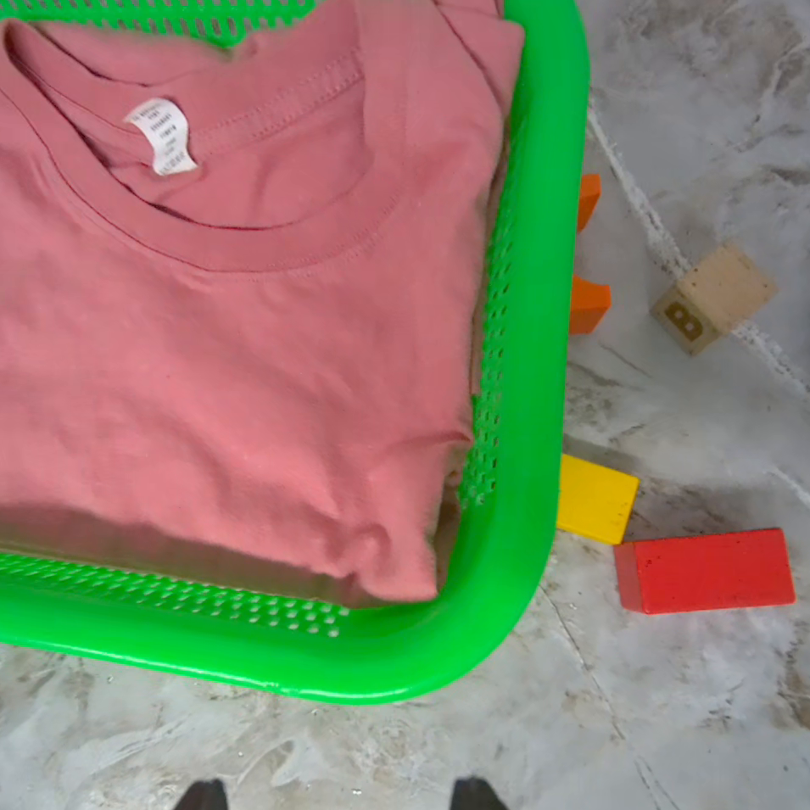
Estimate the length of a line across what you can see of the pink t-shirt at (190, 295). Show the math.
Physical span ≈ 21.1 cm
Endpoints: (156, 572), (221, 50)
Span in the image = √((221 − 156)² + (572 − 50)²) = 526 px
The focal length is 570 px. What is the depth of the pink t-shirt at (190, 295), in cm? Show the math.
Distance from the camera = focal length × physical span / span in the image = 570 × 21.1 / 526 = 22.9 cm
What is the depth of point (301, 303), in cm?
25.1
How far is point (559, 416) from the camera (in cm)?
18.0
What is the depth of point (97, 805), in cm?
28.5
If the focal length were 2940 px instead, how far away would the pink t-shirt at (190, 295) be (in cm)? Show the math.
Distance from the camera = focal length × physical span / span in the image = 2940 × 21.1 / 526 = 117.9 cm
